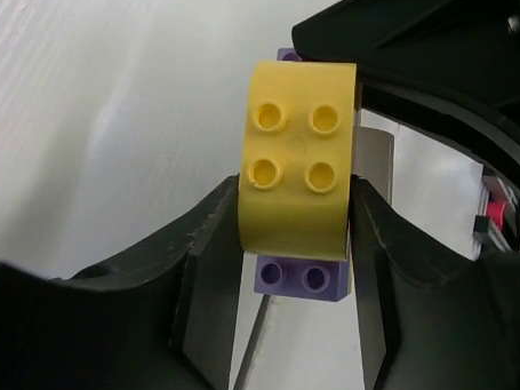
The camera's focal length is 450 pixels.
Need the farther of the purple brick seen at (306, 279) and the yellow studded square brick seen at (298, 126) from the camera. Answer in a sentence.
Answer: Given the purple brick seen at (306, 279) and the yellow studded square brick seen at (298, 126), the farther one from the lens is the purple brick.
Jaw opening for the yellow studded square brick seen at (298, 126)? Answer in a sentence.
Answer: Width-wise, the yellow studded square brick seen at (298, 126) comes in at 0.031 m.
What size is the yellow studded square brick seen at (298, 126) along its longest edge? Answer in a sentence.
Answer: The actual length of the yellow studded square brick seen at (298, 126) is close to 0.058 m.
